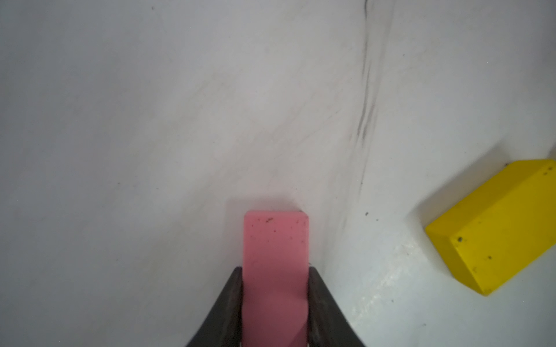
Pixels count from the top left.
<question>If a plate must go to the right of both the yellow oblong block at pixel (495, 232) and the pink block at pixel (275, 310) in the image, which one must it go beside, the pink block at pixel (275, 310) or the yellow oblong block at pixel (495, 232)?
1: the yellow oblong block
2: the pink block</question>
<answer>1</answer>
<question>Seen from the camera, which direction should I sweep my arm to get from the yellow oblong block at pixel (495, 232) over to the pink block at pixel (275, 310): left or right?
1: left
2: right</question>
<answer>1</answer>
